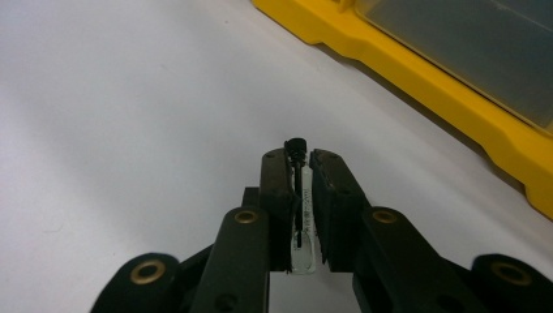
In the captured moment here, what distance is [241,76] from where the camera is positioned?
0.164 meters

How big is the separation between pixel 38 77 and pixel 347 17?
17.5cm

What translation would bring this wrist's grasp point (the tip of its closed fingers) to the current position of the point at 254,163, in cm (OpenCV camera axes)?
(-1.9, -0.3, 2.8)

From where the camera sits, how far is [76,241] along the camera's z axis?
0.121 meters

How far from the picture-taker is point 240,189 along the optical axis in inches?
5.28

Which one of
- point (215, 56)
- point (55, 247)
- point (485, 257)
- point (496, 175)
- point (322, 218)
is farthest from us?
point (215, 56)

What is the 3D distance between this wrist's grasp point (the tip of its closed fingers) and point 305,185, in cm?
2.2

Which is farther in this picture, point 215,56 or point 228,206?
point 215,56

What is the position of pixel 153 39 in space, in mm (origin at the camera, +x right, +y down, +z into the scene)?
(-76, -72, 174)

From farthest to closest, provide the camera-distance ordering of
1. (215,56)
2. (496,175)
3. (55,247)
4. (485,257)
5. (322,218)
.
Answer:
(215,56) > (496,175) > (55,247) > (322,218) > (485,257)

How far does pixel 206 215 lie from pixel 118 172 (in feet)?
0.161

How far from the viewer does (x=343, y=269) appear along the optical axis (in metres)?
0.079

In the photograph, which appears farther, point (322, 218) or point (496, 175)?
point (496, 175)

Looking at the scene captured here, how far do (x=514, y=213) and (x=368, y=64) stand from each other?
0.102m

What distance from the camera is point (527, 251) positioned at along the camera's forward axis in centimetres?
12.6

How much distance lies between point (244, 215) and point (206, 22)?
15.4 centimetres

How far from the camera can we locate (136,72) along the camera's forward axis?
0.532 ft

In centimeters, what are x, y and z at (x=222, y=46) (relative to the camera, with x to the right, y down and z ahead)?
(-3.3, -6.7, 17.3)

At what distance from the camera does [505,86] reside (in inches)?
4.87

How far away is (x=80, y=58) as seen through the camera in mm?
166

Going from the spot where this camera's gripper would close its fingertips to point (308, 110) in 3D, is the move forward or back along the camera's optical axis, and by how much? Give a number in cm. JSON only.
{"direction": "forward", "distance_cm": 4.3}

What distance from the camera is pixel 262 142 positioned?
0.477 ft

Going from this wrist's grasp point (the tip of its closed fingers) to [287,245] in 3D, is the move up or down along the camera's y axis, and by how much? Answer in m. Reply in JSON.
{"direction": "down", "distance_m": 0.018}

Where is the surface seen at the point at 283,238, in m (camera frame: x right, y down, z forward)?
(0.002, 0.022, 0.076)

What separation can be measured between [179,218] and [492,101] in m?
0.152

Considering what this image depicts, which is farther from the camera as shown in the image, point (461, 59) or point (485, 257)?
point (461, 59)

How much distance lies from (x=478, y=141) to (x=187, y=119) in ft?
0.476
